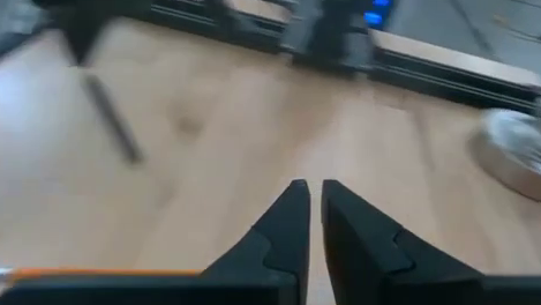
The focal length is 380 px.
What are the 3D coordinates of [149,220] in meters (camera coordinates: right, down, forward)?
(-0.093, 0.052, 0.291)

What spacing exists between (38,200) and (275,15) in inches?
17.83

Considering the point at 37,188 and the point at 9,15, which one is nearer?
the point at 37,188

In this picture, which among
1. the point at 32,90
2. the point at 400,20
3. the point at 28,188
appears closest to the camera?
the point at 28,188

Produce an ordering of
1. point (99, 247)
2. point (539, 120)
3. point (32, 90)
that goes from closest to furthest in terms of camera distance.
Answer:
1. point (99, 247)
2. point (32, 90)
3. point (539, 120)

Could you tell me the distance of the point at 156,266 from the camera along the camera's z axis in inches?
10.39

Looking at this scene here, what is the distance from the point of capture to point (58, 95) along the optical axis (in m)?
0.379

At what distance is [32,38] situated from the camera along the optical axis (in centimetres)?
44.7

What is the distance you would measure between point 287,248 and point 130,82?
39.5cm

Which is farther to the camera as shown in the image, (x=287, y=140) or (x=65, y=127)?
(x=287, y=140)

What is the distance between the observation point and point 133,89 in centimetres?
41.0

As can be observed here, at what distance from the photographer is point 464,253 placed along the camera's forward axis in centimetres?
32.6

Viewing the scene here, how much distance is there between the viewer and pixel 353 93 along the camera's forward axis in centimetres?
49.5

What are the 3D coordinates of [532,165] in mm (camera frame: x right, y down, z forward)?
(280, 14, 390)

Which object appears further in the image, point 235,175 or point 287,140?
point 287,140

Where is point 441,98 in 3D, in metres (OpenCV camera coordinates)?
(0.247, -0.078, 0.531)

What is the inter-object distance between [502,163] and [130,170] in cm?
38.6

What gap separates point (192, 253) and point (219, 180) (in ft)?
0.251

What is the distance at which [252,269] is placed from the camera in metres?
0.062

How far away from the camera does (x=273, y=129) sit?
40.4 cm

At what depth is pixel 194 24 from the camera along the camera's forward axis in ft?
1.736

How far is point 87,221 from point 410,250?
0.879 ft

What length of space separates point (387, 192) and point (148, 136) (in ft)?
0.777
